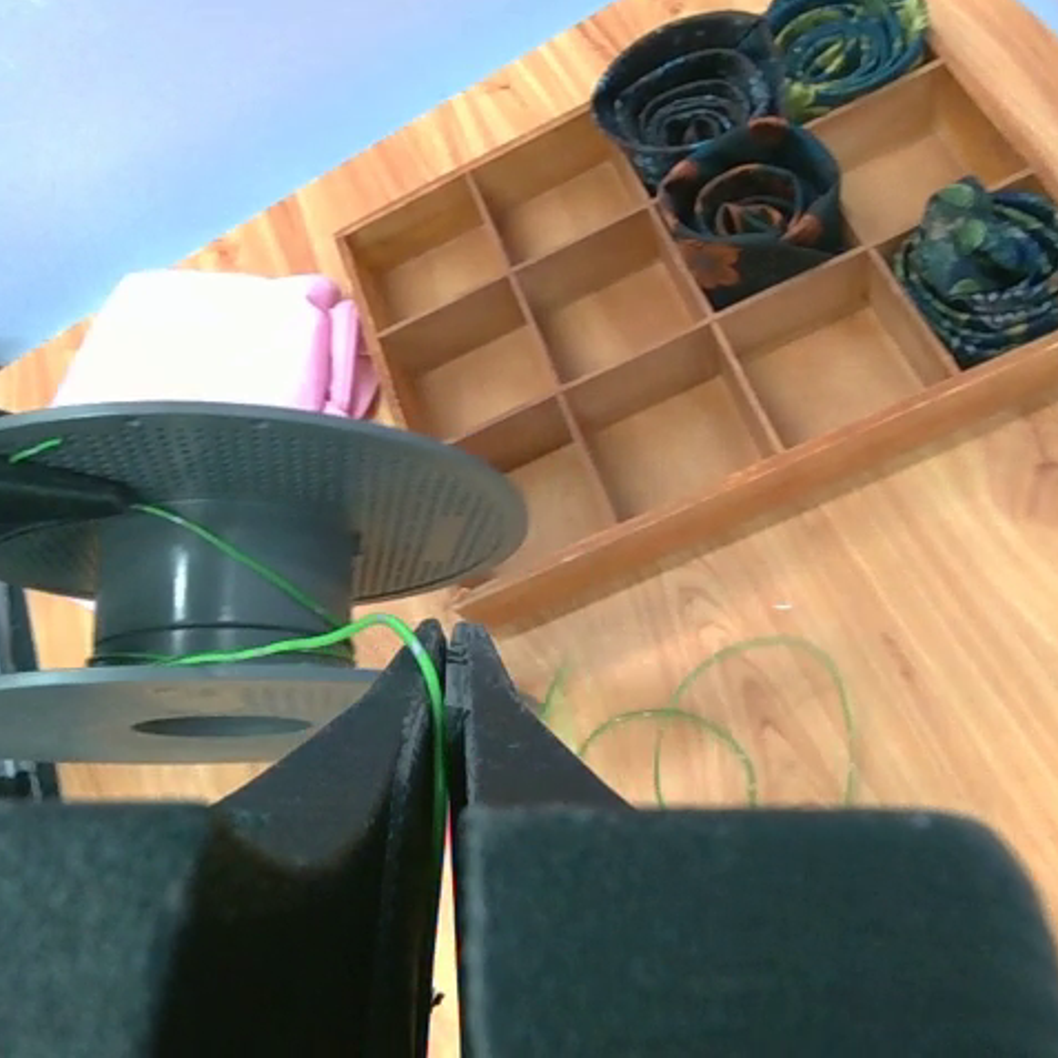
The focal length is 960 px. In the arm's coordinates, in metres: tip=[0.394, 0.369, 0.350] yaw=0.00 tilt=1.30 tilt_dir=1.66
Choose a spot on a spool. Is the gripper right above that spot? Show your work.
Spool: at (353, 504)
Spot straight below the gripper: (684, 846)
Error right in the picture ~ -0.067 m
Error up in the picture ~ 0.078 m
Picture right, in the arm's axes = (cos(yaw), sin(yaw)) = (cos(0.00), sin(0.00)) = (1.000, 0.000)
Picture up, in the arm's axes = (-sin(yaw), cos(yaw)) = (0.000, 1.000)
Move = error right * picture right + error up * picture up = -0.067 * (1.000, 0.000) + 0.078 * (0.000, 1.000) = (-0.067, 0.078) m
New position = tip + move = (0.394, 0.369) + (-0.067, 0.078) = (0.327, 0.447) m
Distance to move = sqrt((-0.067)**2 + 0.078**2) = 0.103 m
Lined up (within 0.02 m)? 0.103 >= 0.02, so no
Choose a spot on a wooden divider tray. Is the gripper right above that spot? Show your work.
Wooden divider tray: at (662, 413)
Spot straight below the gripper: (684, 846)
Error right in the picture ~ 0.005 m (measured parallel to the ground, though from here the point appears left of the landing spot)
Error up in the picture ~ 0.224 m
Picture right, in the arm's axes = (cos(yaw), sin(yaw)) = (cos(0.00), sin(0.00)) = (1.000, 0.000)
Picture up, in the arm's axes = (-sin(yaw), cos(yaw)) = (0.000, 1.000)
Move = error right * picture right + error up * picture up = 0.005 * (1.000, 0.000) + 0.224 * (0.000, 1.000) = (0.005, 0.224) m
New position = tip + move = (0.394, 0.369) + (0.005, 0.224) = (0.399, 0.593) m
Distance to move = sqrt(0.005**2 + 0.224**2) = 0.224 m
Lined up (within 0.02 m)? 0.224 >= 0.02, so no
